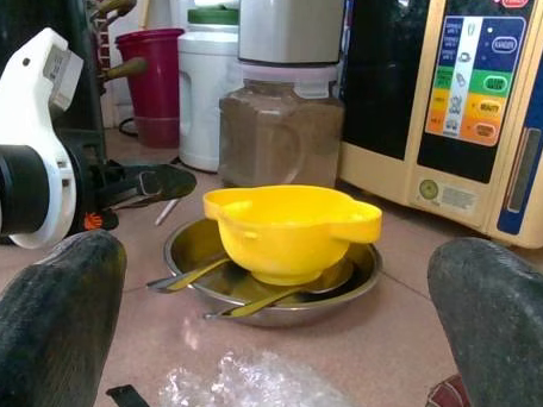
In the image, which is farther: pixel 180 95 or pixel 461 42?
pixel 180 95

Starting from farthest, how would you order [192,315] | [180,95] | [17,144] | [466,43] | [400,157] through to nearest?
1. [180,95]
2. [400,157]
3. [466,43]
4. [192,315]
5. [17,144]

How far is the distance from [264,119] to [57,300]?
42.8cm

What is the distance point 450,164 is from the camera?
0.445 metres

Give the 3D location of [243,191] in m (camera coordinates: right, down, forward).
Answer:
(-0.024, -0.010, 0.388)

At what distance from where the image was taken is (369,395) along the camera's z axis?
270 millimetres

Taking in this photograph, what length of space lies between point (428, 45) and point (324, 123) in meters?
0.120

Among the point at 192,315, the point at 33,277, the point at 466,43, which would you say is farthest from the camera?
the point at 466,43

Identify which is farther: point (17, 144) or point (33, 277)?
point (17, 144)

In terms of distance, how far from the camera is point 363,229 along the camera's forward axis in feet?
1.080

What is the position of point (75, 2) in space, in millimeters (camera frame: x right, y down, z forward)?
(-166, -170, 396)

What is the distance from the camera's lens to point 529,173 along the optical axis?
0.399 m

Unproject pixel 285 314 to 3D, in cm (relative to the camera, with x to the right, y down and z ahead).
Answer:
(0.8, 7.2, 31.0)

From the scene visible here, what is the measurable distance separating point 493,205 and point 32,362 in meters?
0.426

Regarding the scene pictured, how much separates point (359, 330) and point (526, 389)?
0.863 ft

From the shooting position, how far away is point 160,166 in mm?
310

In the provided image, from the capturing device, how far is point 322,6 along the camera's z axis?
49.8 centimetres

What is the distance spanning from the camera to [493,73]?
40.5cm

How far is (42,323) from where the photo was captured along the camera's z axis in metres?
0.063

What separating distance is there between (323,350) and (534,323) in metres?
0.245

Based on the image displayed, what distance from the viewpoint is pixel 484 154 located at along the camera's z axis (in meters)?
0.421

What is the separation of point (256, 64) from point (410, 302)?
0.926ft

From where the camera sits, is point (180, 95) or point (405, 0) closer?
point (405, 0)
